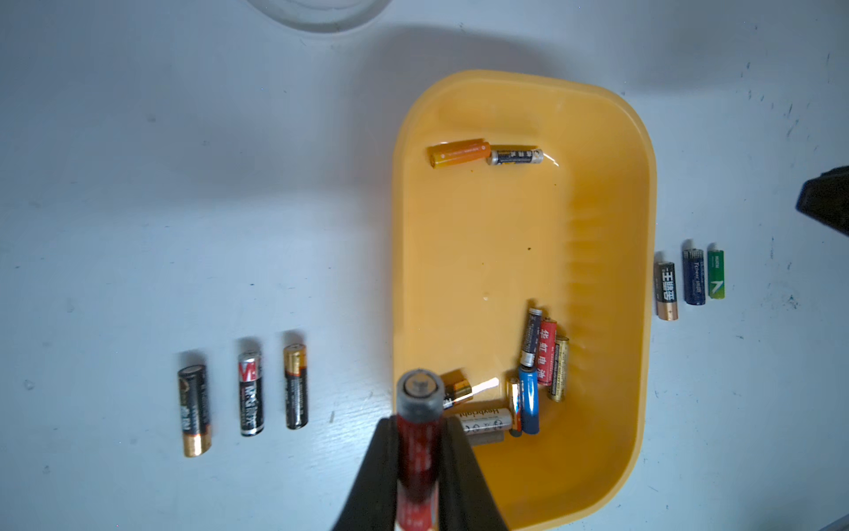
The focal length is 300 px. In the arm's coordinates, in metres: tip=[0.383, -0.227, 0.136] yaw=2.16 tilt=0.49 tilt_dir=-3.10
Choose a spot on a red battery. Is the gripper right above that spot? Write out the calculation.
Red battery: at (418, 453)
Going straight down, the gripper lands at: (420, 429)
Error right in the picture ≈ -0.005 m
Error up in the picture ≈ 0.002 m
Picture right, in the arm's axes = (cos(yaw), sin(yaw)) = (cos(2.16), sin(2.16)) = (-0.556, 0.831)
Picture up, in the arm's axes = (-sin(yaw), cos(yaw)) = (-0.831, -0.556)
Move = error right × picture right + error up × picture up = -0.005 × (-0.556, 0.831) + 0.002 × (-0.831, -0.556) = (0.001, -0.005) m
Target = tip + move = (0.383, -0.227) + (0.001, -0.005) = (0.384, -0.232) m
Length of the move = √(0.001² + (-0.005)²) = 0.005 m
Lined up (within 0.02 m)? 0.005 < 0.02, so yes
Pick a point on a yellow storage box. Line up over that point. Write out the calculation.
Yellow storage box: at (483, 238)
Going straight down, the gripper lands at: (420, 429)
Error right in the picture ≈ 0.081 m
Error up in the picture ≈ 0.059 m
Picture right, in the arm's axes = (cos(yaw), sin(yaw)) = (cos(2.16), sin(2.16)) = (-0.556, 0.831)
Picture up, in the arm's axes = (-sin(yaw), cos(yaw)) = (-0.831, -0.556)
Move = error right × picture right + error up × picture up = 0.081 × (-0.556, 0.831) + 0.059 × (-0.831, -0.556) = (-0.094, 0.035) m
Target = tip + move = (0.383, -0.227) + (-0.094, 0.035) = (0.289, -0.192) m
Length of the move = √((-0.094)² + 0.035²) = 0.100 m
Already lined up (within 0.02 m)? 0.100 ≥ 0.02, so no
